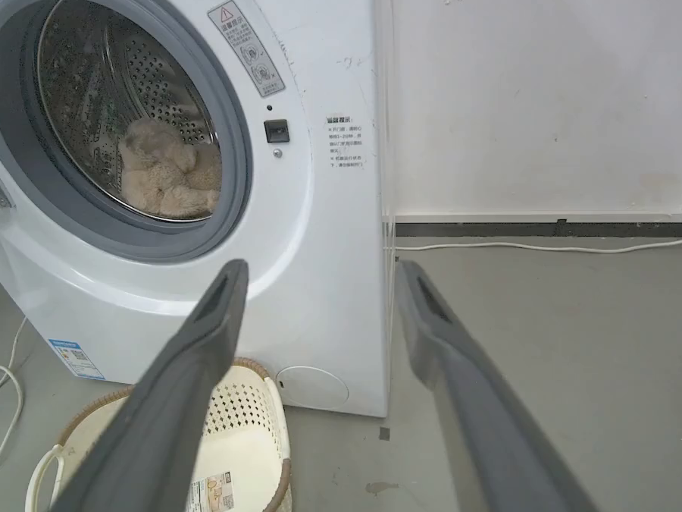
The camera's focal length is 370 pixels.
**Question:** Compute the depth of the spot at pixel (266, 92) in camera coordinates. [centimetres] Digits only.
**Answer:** 32.9

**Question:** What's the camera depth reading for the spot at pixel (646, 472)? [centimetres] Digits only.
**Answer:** 52.8

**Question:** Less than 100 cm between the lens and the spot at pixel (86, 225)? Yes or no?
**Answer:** Yes.

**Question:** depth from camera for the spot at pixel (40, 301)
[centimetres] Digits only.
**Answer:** 55.1

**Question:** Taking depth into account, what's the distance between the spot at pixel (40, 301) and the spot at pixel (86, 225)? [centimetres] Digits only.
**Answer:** 19.3

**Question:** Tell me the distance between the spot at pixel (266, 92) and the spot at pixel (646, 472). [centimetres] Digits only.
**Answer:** 69.1

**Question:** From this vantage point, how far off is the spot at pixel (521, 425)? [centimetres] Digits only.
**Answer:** 6.8

